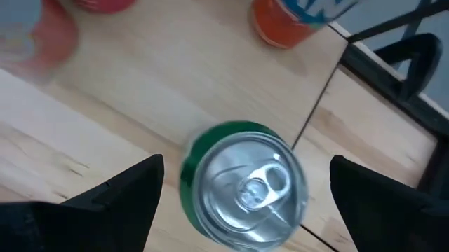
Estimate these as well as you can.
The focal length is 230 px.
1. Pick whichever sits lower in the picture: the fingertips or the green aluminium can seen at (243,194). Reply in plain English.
The green aluminium can seen at (243,194) is lower in the picture.
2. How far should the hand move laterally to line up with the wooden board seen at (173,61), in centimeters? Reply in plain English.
I need to move sideways to line up with the wooden board seen at (173,61), and the move is 6.0 cm to the left.
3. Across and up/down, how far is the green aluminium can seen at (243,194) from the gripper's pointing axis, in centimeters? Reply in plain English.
Aligning the claw with the green aluminium can seen at (243,194) in the tool frame takes 0.2 cm to the right and 4.3 cm down.
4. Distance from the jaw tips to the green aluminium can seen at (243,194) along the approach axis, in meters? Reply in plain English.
The green aluminium can seen at (243,194) lies ahead of the gripper tips, along the gripper axis, by 0.034 m.
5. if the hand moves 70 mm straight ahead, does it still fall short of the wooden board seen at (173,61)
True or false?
True
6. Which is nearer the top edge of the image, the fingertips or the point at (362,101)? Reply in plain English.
The point at (362,101) is nearer the top of the image than the fingertips.
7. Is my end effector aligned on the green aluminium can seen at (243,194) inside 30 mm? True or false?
False
